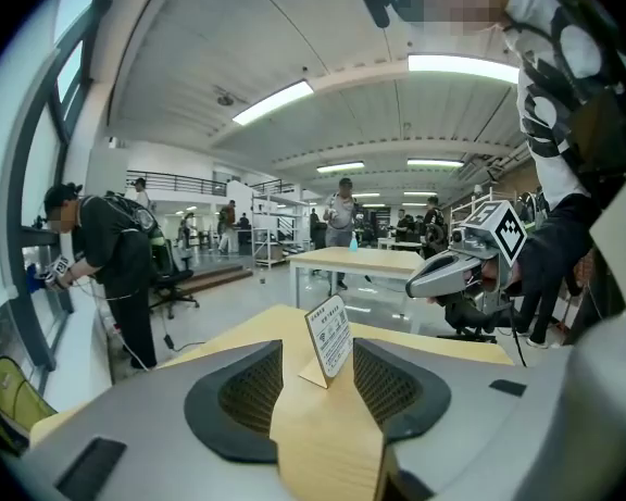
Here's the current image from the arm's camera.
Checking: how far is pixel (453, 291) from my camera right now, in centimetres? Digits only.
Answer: 16.4
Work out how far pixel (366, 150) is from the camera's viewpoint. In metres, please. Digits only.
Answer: 3.205
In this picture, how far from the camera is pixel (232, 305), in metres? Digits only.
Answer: 1.976
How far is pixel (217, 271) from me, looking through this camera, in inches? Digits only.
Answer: 117.4
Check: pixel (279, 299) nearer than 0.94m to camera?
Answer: no
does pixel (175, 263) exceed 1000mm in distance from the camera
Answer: yes
